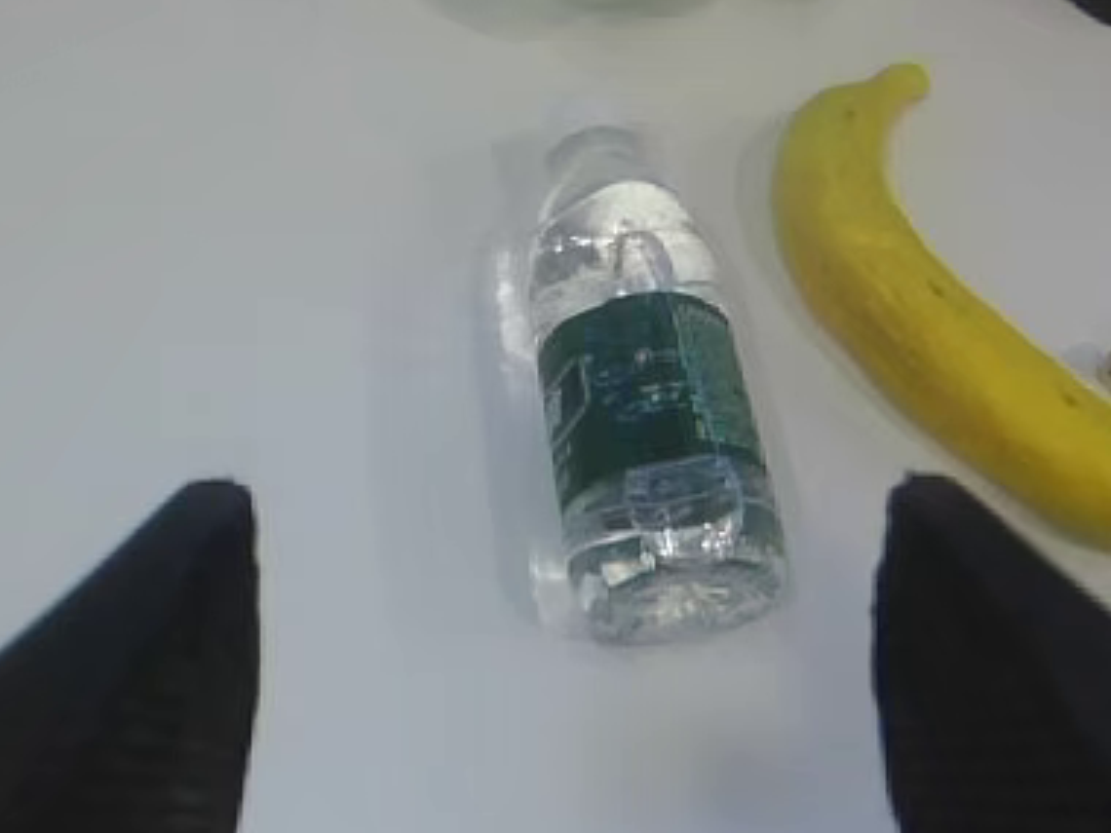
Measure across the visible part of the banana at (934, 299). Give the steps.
Actual size ≈ 16.4 cm
Edges: (813, 101), (1078, 535)
Size in pixels = √((1078 − 813)² + (535 − 101)²) = 509 px
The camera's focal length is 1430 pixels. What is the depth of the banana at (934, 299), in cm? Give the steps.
Distance = focal length × actual size / size in pixels = 1430 × 16.4 / 509 = 46.1 cm
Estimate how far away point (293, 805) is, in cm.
38.3
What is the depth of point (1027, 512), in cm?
43.6
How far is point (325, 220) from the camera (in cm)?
50.0
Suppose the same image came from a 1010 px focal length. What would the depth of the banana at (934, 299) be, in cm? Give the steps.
Distance = focal length × actual size / size in pixels = 1010 × 16.4 / 509 = 32.5 cm
